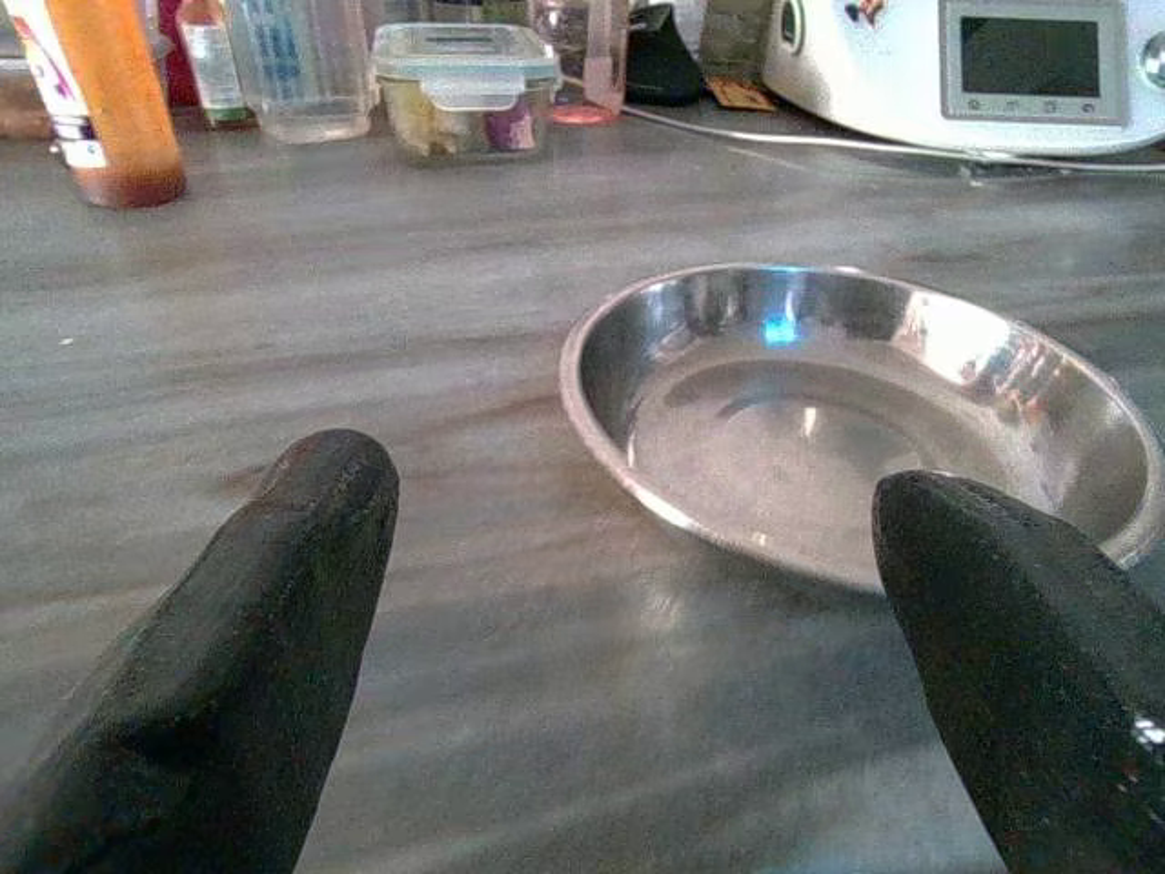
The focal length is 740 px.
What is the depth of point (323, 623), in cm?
7.4
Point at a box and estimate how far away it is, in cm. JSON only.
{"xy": [470, 90], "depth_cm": 41.7}
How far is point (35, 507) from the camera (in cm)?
19.4
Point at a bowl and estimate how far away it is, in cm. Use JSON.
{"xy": [747, 396], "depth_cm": 23.5}
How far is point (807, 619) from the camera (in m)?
0.172
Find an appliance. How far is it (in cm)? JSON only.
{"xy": [1022, 77], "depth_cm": 47.1}
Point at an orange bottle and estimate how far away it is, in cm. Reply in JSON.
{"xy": [86, 46], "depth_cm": 33.2}
